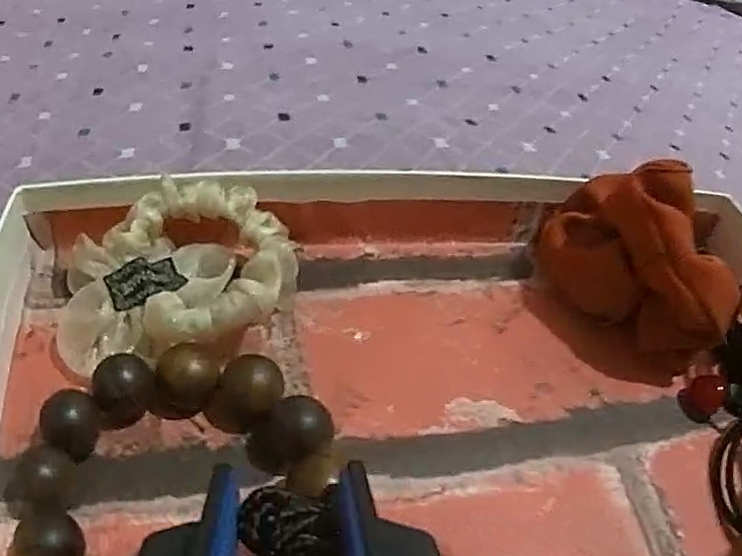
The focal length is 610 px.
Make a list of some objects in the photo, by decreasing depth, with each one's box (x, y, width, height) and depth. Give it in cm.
orange scrunchie: [536, 160, 203, 195], 19.8 cm
cream scrunchie: [57, 177, 241, 201], 18.2 cm

